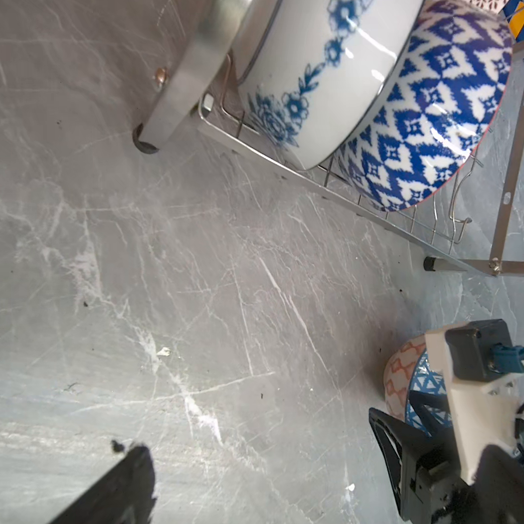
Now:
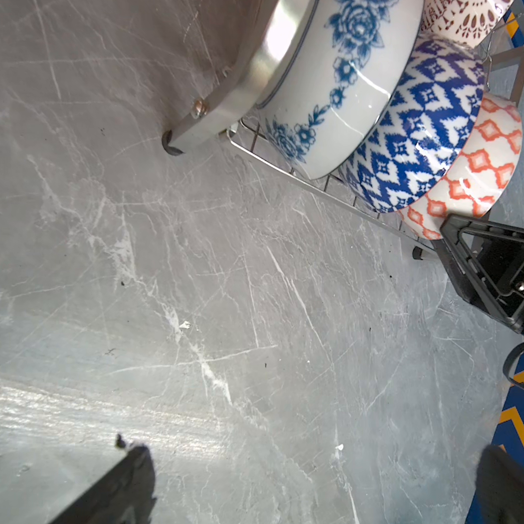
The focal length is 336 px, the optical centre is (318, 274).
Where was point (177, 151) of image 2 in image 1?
[151, 147]
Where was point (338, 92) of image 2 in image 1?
[335, 44]
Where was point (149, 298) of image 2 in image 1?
[119, 321]
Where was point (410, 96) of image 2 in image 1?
[423, 63]
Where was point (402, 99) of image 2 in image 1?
[414, 68]
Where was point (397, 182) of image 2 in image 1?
[410, 170]
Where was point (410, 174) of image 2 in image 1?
[426, 159]
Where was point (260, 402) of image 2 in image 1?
[256, 439]
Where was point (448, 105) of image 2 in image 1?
[471, 72]
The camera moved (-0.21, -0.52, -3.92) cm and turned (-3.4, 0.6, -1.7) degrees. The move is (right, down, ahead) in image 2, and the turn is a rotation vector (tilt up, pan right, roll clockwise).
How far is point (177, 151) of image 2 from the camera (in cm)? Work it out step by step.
In image 1: (151, 147)
Lens distortion: small, but non-square pixels can throw off triangulation
Depth by eye ≈ 23.6 cm
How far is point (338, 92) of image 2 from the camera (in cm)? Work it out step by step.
In image 1: (335, 44)
Lens distortion: small, but non-square pixels can throw off triangulation
Depth by eye ≈ 15.5 cm
